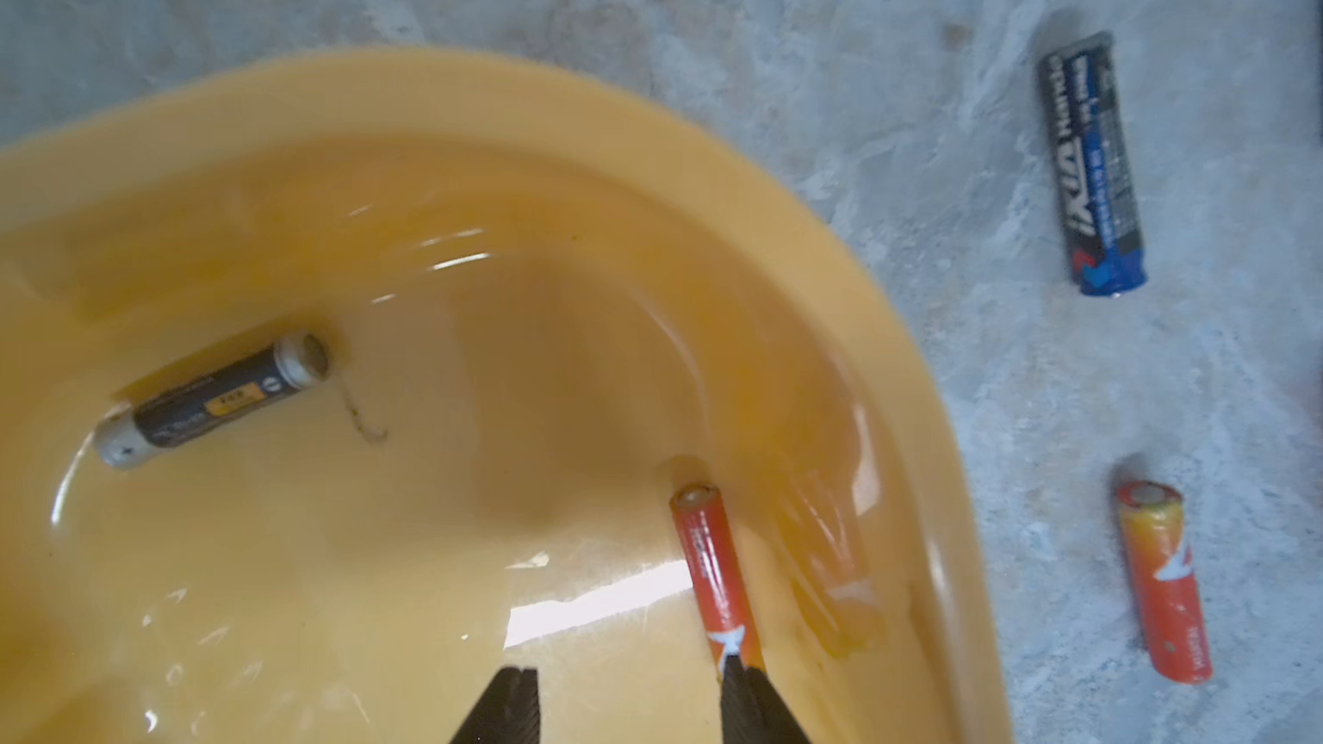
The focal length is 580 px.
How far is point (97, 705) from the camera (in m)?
0.12
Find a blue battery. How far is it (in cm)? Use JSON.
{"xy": [1077, 71], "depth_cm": 9.8}
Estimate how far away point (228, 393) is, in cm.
10.1
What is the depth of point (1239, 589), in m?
0.13
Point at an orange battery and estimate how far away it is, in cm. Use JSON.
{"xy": [1146, 501], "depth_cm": 11.7}
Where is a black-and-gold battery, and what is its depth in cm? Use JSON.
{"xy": [285, 368], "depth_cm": 10.0}
